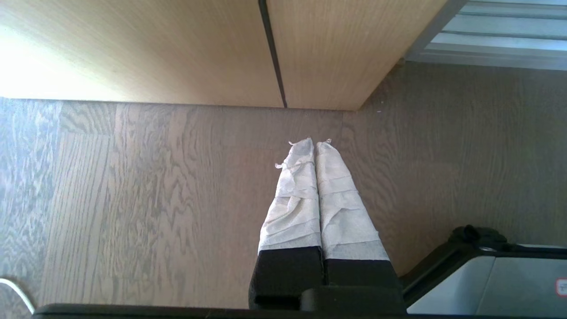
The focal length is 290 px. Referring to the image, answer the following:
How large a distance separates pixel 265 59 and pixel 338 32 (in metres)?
0.11

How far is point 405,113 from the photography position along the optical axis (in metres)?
0.62

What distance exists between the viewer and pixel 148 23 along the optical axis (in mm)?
301

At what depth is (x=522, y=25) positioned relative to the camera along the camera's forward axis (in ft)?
1.81

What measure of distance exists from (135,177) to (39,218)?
245mm

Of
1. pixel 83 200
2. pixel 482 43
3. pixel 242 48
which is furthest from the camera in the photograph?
pixel 83 200

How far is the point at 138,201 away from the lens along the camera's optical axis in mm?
638

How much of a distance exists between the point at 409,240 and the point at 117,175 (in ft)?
2.15

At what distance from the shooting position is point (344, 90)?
484 millimetres

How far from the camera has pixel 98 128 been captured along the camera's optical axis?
651 mm

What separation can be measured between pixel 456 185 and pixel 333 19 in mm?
495

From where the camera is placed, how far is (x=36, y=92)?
0.59 metres

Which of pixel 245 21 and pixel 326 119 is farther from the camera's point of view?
pixel 326 119

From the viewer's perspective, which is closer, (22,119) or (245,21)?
(245,21)

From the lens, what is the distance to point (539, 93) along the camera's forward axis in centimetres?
61.1

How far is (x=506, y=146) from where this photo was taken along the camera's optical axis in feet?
2.00

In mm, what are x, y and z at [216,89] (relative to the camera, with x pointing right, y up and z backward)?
(-123, 135, -516)

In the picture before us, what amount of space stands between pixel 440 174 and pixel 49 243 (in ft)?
2.88

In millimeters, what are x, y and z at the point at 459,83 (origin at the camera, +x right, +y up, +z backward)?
(378, 178, -621)

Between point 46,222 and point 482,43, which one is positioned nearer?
point 482,43

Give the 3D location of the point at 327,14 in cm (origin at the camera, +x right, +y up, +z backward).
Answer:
(4.0, 14.3, -27.1)

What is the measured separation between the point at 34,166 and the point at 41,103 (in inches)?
5.82

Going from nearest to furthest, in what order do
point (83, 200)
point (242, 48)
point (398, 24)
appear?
point (398, 24), point (242, 48), point (83, 200)
